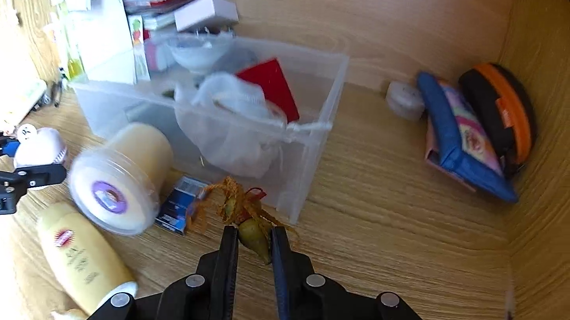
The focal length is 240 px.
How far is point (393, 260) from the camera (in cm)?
15.4
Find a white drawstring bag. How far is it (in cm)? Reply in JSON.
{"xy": [240, 150], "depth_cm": 15.6}
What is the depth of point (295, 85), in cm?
26.5
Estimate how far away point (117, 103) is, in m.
0.176
